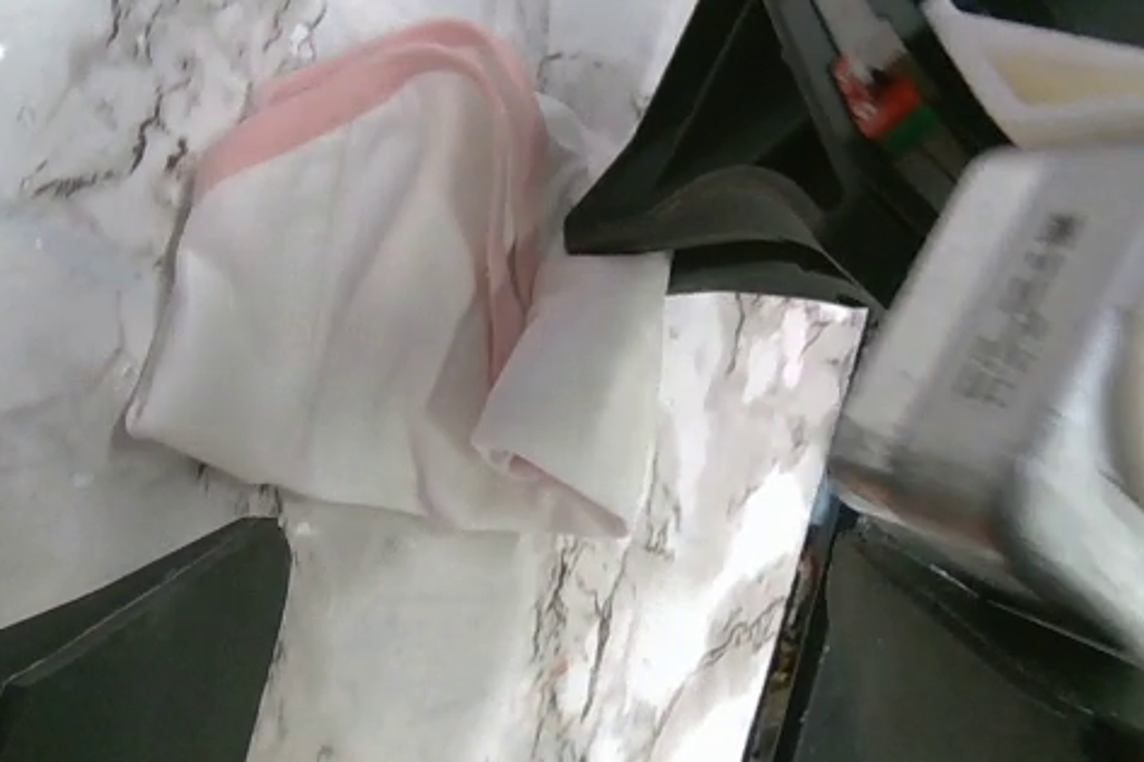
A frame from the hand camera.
Operator: How much distance separates the camera from the cream white garment @ (x=388, y=339)?
(A) 21.0cm (B) 6.6cm (C) 3.7cm (D) 11.8cm
Robot: (A) 21.0cm
Operator: the cream white garment @ (x=388, y=339) broader than 20cm
(A) Yes (B) No
Robot: (B) No
